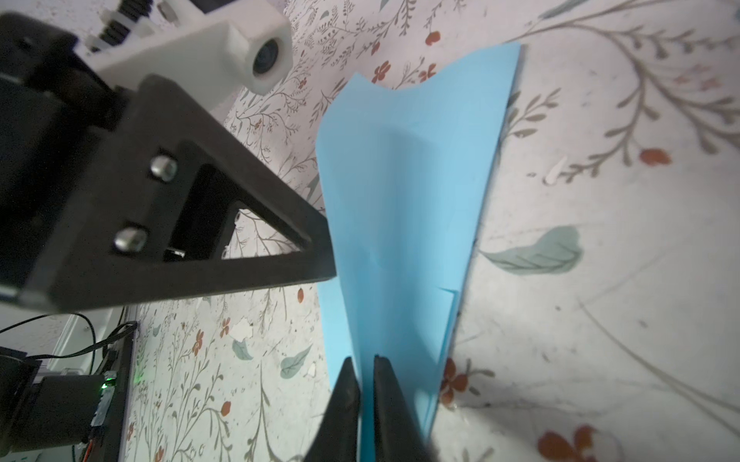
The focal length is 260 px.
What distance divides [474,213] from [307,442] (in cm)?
11.6

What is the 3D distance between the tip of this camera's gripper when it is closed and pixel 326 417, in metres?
0.030

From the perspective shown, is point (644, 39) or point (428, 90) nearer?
point (644, 39)

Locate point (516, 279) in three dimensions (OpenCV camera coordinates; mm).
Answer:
(47, 17, 83)

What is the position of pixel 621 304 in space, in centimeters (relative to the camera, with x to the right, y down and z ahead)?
(6.4, 1.9, 6.6)

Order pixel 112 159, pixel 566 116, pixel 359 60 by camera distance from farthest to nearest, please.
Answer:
pixel 359 60
pixel 566 116
pixel 112 159

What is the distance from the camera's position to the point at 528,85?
0.103 m

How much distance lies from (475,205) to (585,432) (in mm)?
67

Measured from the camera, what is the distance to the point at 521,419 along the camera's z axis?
7.1cm

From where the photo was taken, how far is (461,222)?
10.0cm

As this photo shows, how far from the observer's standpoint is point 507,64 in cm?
11.2

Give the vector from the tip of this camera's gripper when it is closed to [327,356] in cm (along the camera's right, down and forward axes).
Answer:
(-1.8, 0.8, 2.7)

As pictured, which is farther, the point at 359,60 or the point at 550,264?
the point at 359,60

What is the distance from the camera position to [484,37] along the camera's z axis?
127 millimetres

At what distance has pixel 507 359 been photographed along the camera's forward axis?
0.077 metres

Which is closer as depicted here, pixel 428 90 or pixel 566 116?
pixel 566 116

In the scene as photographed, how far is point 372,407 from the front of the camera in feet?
0.288

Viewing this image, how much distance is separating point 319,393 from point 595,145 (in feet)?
0.455

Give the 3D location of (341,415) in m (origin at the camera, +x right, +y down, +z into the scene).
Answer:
(-0.007, 0.046, 0.067)

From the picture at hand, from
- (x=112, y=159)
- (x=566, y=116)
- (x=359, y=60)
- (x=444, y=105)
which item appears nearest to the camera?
(x=112, y=159)

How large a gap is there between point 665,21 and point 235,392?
0.247 metres

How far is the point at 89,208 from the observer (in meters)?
0.065

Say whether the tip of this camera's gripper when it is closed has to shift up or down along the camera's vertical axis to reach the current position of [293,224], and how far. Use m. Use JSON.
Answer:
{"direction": "up", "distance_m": 0.050}

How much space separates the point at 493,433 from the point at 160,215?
0.375 ft

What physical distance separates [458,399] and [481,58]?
133mm

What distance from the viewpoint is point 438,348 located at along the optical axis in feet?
0.295

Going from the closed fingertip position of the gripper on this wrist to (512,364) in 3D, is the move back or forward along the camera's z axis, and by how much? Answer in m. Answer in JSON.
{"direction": "back", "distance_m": 0.018}
